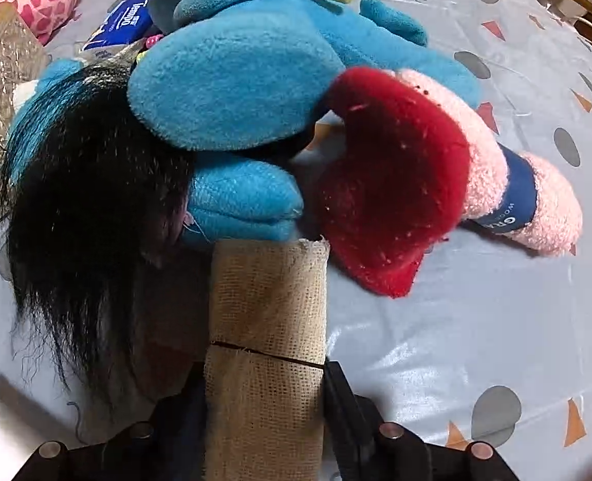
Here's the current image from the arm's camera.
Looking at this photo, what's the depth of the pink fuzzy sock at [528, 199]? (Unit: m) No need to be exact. 0.11 metres
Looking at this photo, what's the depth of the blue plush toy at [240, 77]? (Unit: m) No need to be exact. 0.07 metres
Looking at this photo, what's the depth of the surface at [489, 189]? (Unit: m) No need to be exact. 0.10 metres
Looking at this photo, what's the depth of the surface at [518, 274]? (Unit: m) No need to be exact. 0.13 metres
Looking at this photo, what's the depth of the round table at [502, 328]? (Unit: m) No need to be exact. 0.12 metres
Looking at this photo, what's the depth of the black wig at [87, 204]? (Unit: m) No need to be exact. 0.06 metres
